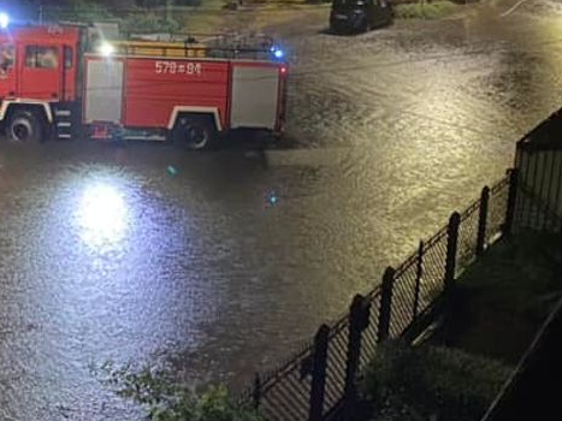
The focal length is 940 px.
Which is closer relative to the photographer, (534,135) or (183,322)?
(183,322)

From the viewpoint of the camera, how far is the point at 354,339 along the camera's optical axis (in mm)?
9787

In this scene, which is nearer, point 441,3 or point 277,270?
point 277,270

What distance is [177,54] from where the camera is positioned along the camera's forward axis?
19.3 meters

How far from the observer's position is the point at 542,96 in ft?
85.5

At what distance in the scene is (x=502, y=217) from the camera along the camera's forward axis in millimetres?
16861

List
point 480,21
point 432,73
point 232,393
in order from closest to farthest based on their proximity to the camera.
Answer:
point 232,393 < point 432,73 < point 480,21

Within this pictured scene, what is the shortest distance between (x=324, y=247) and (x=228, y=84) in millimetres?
5743

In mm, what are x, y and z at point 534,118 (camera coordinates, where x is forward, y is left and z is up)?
(23658, -6037, 2282)

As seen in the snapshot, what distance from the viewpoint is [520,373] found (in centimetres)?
143

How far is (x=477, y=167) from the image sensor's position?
19.4m

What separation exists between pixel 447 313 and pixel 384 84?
48.9ft

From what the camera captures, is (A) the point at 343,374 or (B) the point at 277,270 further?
(B) the point at 277,270

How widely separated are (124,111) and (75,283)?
7021mm

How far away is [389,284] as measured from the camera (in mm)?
10582

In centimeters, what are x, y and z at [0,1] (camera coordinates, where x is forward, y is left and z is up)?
(2731, 851, 633)

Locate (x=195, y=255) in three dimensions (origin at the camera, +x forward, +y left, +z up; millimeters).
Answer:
(14020, 1275, -660)

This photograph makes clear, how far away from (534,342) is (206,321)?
1052 cm

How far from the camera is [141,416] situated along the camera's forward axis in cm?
968

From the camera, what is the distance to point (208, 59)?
19384mm

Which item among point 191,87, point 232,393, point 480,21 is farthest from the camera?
point 480,21

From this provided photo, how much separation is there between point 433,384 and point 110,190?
8711 mm

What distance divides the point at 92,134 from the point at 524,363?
60.9 feet
